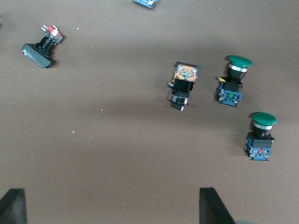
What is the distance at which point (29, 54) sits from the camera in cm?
45.4

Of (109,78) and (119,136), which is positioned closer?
(109,78)

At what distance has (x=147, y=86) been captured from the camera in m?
0.51

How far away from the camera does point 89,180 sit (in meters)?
0.57

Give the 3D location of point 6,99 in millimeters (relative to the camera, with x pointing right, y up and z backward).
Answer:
(-253, 22, -510)

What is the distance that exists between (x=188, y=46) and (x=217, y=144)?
184mm

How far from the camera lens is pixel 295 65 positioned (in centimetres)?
49.6

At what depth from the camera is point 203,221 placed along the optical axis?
14.8cm

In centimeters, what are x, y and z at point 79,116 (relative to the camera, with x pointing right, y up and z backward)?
(-12.4, -0.7, -52.3)

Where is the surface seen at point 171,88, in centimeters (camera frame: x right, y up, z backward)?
(3.6, 3.9, -49.5)

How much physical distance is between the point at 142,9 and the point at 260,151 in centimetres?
30.6

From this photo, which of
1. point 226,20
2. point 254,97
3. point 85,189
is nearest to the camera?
point 226,20

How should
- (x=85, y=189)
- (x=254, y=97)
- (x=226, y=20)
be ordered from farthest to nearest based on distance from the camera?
(x=85, y=189), (x=254, y=97), (x=226, y=20)

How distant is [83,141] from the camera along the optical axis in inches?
21.23

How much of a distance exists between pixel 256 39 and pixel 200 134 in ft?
0.61

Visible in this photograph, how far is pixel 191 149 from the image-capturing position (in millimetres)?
546

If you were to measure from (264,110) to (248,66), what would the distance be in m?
0.08

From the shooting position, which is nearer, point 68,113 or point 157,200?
point 68,113

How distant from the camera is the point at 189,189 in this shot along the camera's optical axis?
1.886ft

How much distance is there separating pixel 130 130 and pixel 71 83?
133 mm

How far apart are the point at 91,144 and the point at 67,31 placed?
20.6 cm

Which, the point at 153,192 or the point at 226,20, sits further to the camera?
the point at 153,192

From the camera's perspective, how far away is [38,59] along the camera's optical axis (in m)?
0.46
